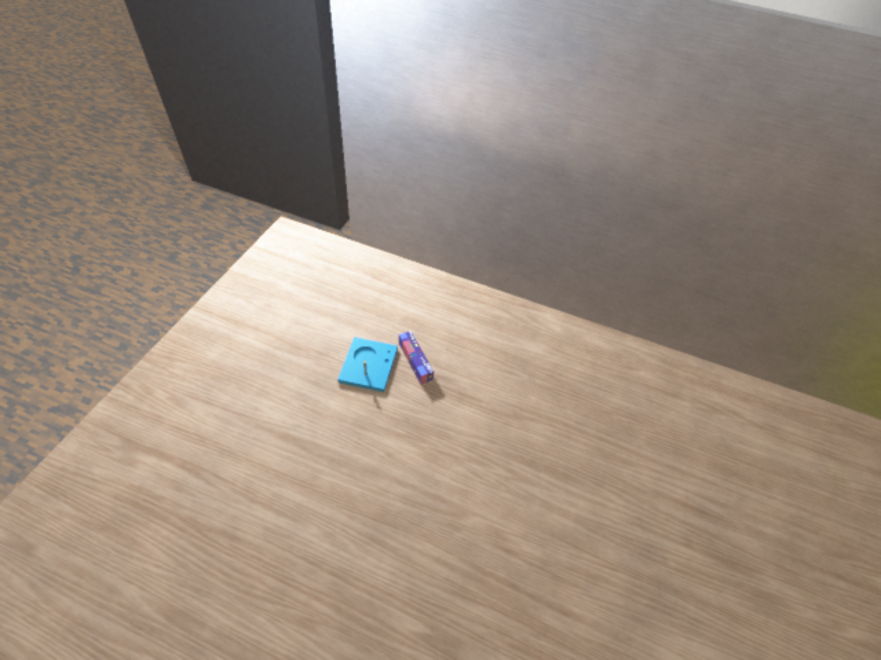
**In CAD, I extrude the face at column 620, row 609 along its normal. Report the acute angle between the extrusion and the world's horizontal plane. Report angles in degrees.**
90 deg

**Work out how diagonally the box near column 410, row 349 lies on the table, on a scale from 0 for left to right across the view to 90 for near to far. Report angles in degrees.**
64 deg

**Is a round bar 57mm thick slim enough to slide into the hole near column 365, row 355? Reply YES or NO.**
NO

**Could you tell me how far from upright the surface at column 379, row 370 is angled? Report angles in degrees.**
89 deg

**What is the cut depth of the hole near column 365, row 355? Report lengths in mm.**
5mm

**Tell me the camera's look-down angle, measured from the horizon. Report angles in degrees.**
52 deg

